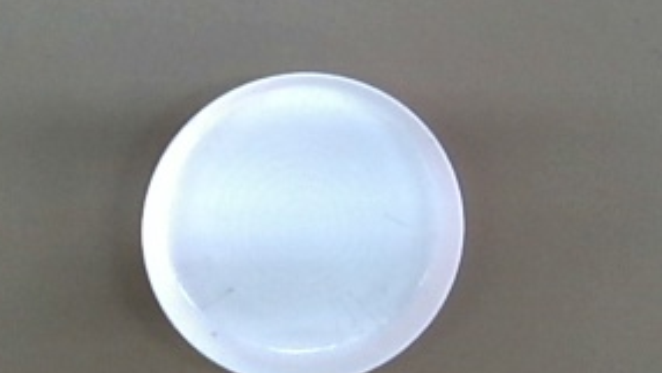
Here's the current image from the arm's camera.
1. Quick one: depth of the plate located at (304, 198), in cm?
Its depth is about 52.7 centimeters.
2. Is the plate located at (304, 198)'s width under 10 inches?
Yes.
